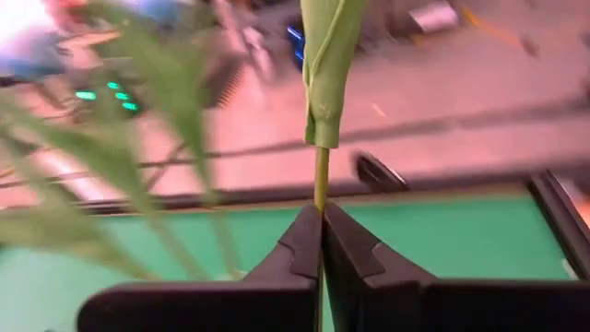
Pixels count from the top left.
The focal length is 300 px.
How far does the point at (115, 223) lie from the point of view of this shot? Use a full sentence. In camera coordinates, the point at (115, 223) has a depth of 53.0 centimeters.
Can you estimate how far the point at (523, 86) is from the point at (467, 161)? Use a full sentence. The straight-line distance between the point at (467, 161) and the point at (523, 86) is 76.5 centimeters.
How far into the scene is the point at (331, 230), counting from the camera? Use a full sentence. The camera is separated from the point at (331, 230) by 8.2 centimeters.
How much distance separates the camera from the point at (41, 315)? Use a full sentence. Measured from the camera, the point at (41, 315) is 41.7 centimeters away.
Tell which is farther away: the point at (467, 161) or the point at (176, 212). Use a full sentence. From the camera's viewpoint, the farther of the point at (467, 161) and the point at (176, 212) is the point at (467, 161).
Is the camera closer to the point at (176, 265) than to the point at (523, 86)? yes
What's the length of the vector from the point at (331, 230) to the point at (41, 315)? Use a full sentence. Going straight from the point at (331, 230) to the point at (41, 315) covers 53.1 centimeters.
